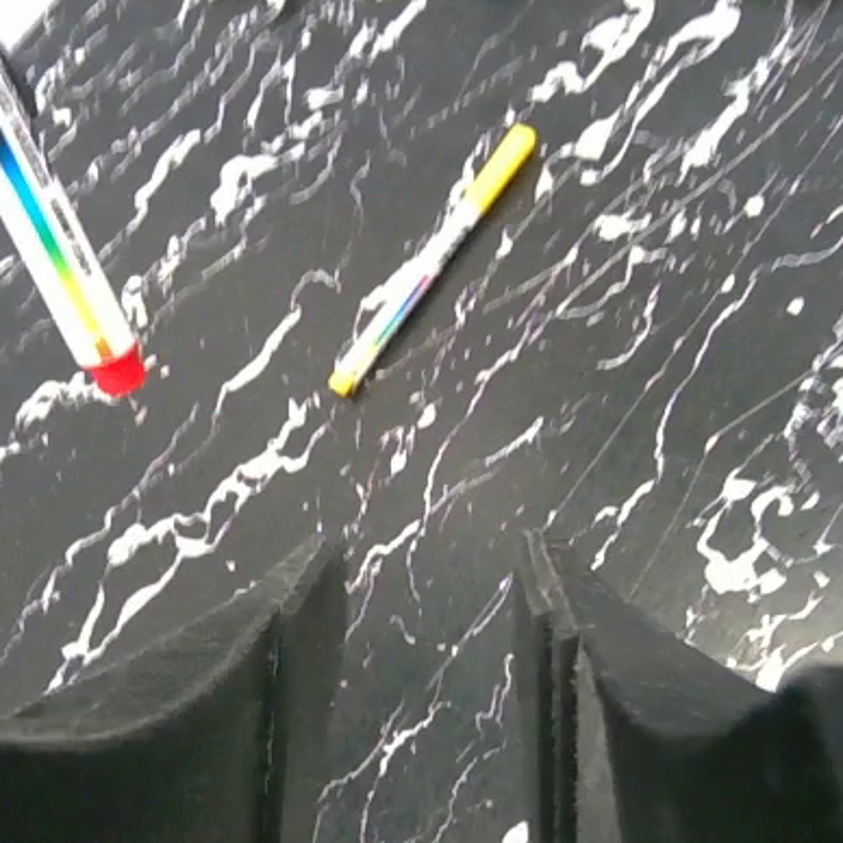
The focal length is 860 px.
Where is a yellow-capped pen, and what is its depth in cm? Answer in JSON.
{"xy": [413, 279], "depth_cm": 36.6}
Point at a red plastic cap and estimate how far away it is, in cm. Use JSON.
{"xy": [118, 376], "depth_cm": 14.6}
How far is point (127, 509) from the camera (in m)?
0.380
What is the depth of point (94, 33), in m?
0.539
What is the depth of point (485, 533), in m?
0.319
